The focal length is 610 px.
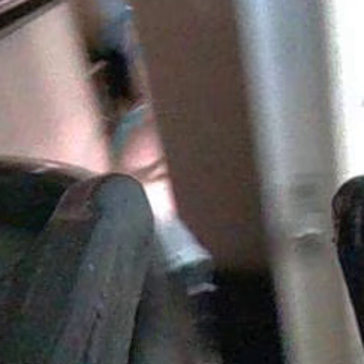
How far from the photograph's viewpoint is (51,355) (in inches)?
2.42

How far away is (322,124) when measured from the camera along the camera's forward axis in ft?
1.095

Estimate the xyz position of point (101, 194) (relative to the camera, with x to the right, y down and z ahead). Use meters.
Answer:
(-0.011, 0.002, 0.087)

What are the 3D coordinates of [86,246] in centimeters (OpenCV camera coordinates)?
(-1.2, 0.8, 7.5)

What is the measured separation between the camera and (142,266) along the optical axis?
3.59 inches

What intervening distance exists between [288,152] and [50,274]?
306mm

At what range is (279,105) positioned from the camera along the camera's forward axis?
0.351 meters

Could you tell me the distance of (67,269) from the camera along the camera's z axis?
7.1 cm

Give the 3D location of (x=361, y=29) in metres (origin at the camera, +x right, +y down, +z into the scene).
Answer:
(0.092, -0.078, 0.306)

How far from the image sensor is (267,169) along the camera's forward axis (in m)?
0.384

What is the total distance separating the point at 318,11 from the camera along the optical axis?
300 millimetres

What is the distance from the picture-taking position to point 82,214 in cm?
8.2

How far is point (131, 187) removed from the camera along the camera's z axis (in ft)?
0.299
